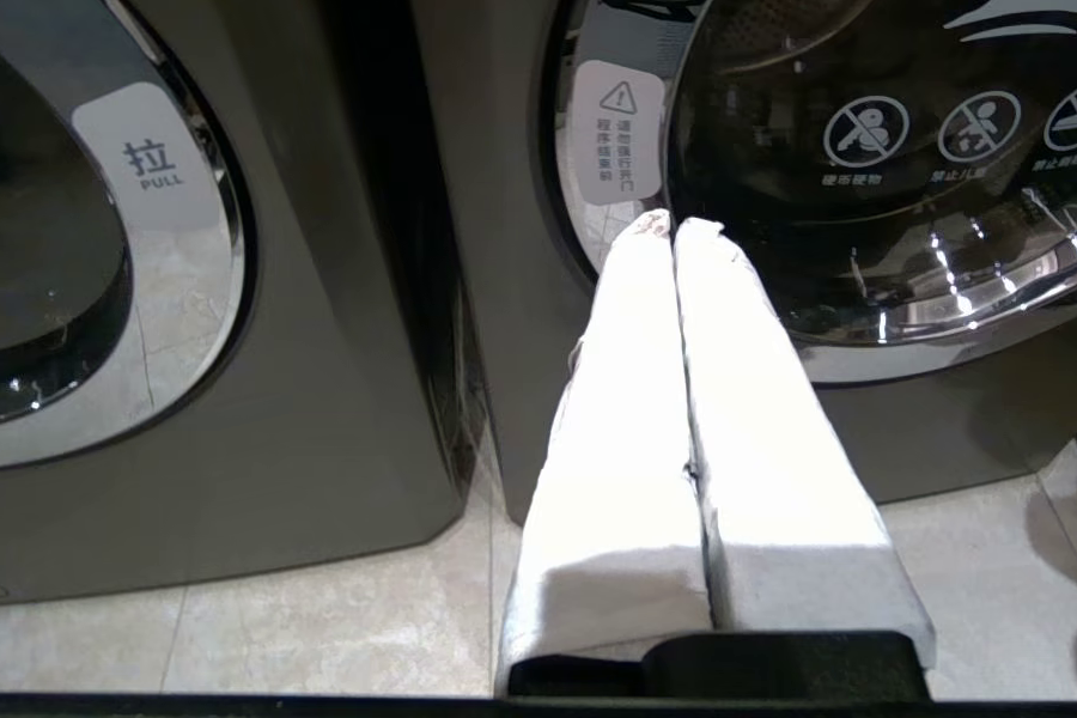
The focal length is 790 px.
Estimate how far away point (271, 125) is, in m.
0.45
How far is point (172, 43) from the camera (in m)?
0.40
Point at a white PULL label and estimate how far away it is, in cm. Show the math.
Position in the image: (618, 93)
Edges: (567, 131), (659, 135)
Size in the image = sqrt((659 - 567)^2 + (135 - 131)^2) = 92 px
Physical size: about 5.4 cm
Distance = focal length * physical size / size in the image = 790 * 5.4 / 92 = 46.4 cm
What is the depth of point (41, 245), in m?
0.49
